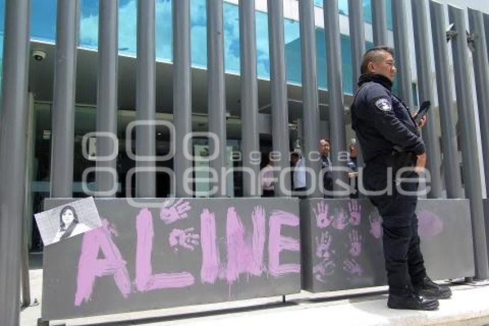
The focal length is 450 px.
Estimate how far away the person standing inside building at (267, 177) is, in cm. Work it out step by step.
Opposite edges: (270, 151), (271, 196)
True size ≈ 39.4 cm
Size in pixels = √((271 − 270)² + (196 − 151)²) = 45 px
Depth = focal length × true size ÷ size in pixels = 450 × 39.4 ÷ 45 = 394.0 cm
